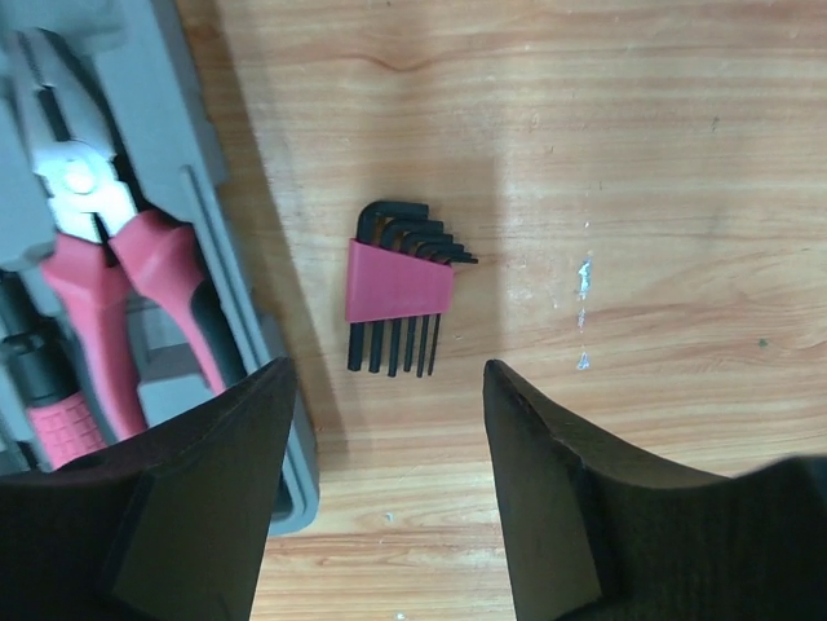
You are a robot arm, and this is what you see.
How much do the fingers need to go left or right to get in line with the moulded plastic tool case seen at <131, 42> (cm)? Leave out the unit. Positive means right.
-6.6
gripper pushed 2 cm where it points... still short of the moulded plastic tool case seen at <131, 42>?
yes
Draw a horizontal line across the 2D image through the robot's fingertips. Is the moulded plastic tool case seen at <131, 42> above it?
yes
